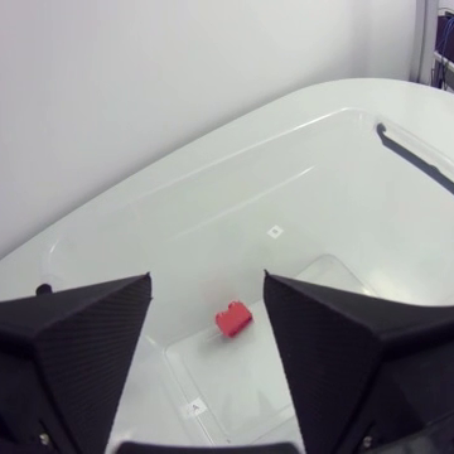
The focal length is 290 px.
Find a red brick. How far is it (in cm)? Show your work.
Position in the image: (233, 319)
Edge pixels: (220, 330), (245, 308)
Apparent size = sqrt((245 - 220)^2 + (330 - 308)^2) = 33 px
Actual size: about 3.1 cm
Distance from the camera = focal length * actual size / apparent size = 290 * 3.1 / 33 = 27.2 cm
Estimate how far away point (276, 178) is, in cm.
21.9
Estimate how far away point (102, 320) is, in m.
0.065
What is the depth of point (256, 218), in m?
0.232
